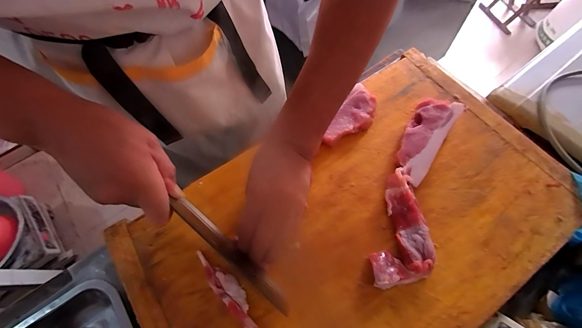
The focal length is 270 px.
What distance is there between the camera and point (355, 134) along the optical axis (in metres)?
0.423

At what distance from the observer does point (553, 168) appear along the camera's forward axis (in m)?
0.386

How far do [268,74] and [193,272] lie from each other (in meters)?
0.360

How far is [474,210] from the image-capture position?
1.201 feet

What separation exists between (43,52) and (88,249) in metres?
1.362

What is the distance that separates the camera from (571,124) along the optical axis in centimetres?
43.0

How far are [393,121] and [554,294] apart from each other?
28.8cm

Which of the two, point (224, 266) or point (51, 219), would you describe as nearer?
point (224, 266)

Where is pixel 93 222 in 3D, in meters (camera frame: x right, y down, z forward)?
(-1.023, 0.300, 1.413)

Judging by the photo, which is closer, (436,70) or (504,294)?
(504,294)

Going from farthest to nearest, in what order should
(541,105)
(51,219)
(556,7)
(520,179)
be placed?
1. (556,7)
2. (51,219)
3. (541,105)
4. (520,179)

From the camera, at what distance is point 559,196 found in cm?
36.9

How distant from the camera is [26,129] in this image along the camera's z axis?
9.47 inches

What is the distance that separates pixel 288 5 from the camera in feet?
3.299

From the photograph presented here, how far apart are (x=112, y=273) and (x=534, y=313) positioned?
549 millimetres

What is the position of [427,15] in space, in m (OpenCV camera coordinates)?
(0.855, -0.924, 1.694)

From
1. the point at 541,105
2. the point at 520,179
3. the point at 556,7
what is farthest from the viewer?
the point at 556,7

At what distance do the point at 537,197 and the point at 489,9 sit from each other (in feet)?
7.101

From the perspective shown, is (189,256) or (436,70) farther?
(436,70)

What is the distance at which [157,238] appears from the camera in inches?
14.20

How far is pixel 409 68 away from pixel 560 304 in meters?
0.384

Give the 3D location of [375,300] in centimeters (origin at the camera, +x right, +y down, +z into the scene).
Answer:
(10.2, 16.4, 32.6)

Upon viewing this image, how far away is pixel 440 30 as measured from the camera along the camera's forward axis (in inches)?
63.83
